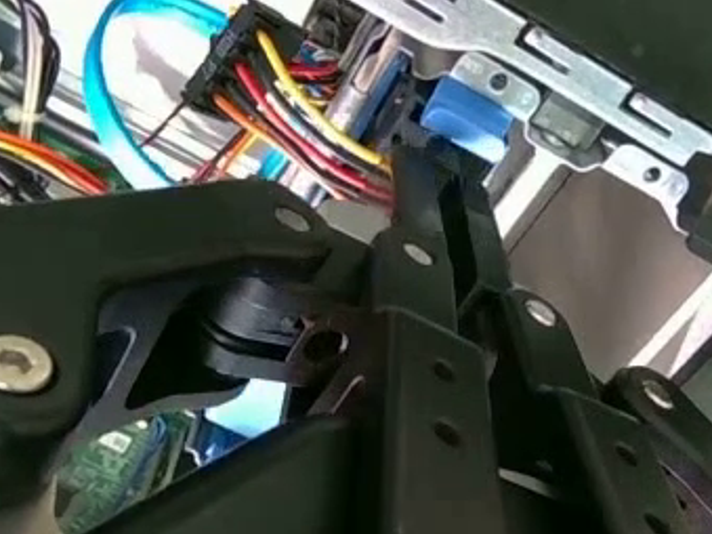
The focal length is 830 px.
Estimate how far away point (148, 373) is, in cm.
11.1
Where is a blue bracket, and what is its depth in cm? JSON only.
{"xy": [471, 110], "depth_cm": 15.7}
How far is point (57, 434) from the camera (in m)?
0.070
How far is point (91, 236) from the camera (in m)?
0.092
